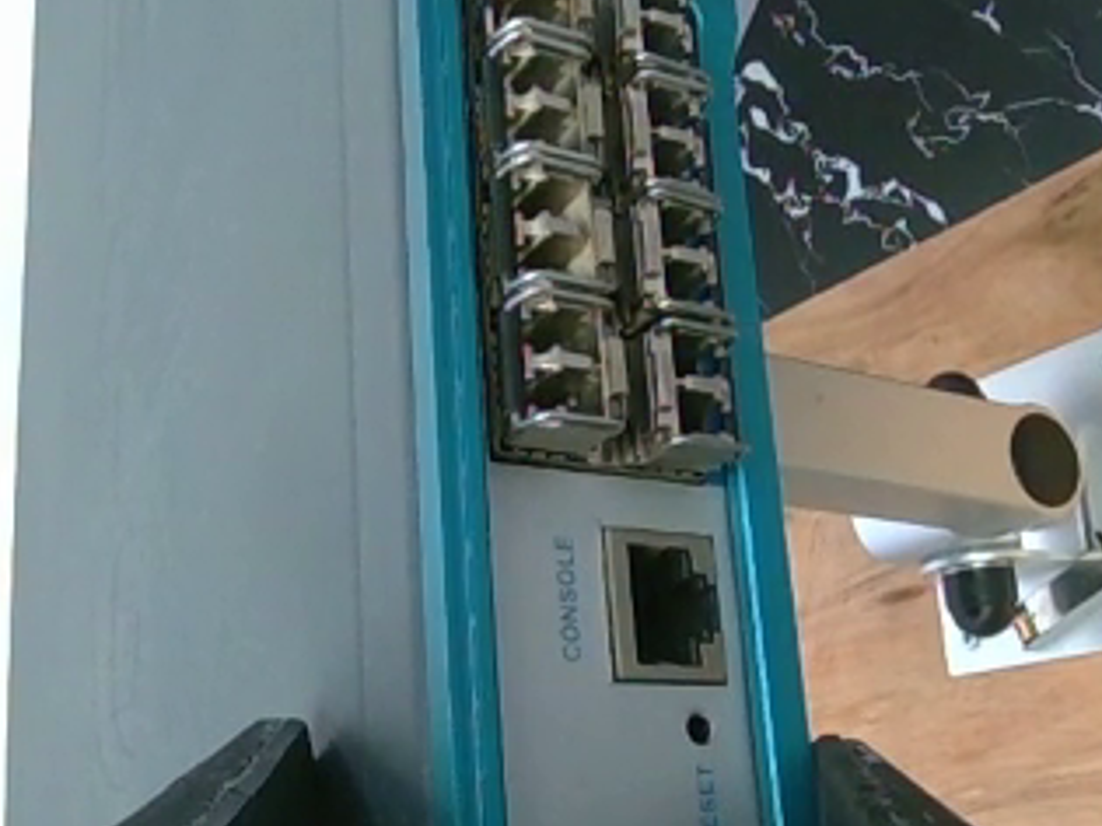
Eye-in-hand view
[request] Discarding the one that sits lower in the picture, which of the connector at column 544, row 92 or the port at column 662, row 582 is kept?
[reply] the connector
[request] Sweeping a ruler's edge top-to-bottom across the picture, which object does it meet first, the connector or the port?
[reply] the connector
